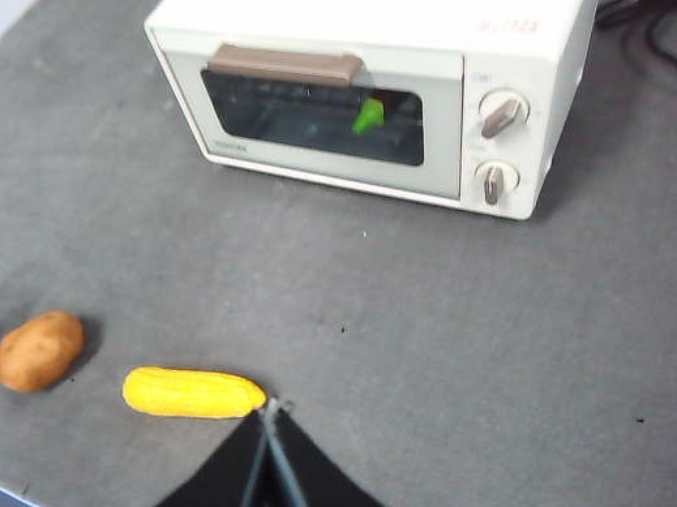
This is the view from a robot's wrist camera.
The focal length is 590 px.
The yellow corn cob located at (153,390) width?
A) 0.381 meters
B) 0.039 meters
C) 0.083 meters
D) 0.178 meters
B
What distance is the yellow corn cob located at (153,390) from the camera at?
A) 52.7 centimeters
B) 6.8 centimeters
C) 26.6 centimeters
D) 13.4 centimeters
A
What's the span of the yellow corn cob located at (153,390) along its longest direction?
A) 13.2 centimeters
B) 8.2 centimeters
A
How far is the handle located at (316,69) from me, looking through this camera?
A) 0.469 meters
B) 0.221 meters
A
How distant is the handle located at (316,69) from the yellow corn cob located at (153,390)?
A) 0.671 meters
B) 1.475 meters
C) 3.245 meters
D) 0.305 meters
D
